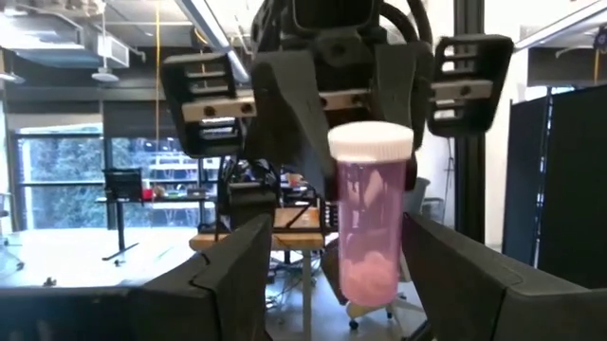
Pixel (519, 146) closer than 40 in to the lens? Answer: No
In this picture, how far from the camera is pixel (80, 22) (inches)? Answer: 144.4 in
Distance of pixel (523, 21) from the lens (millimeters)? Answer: 3065 mm
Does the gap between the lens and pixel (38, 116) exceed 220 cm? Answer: Yes
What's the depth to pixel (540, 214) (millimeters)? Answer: 2328 mm
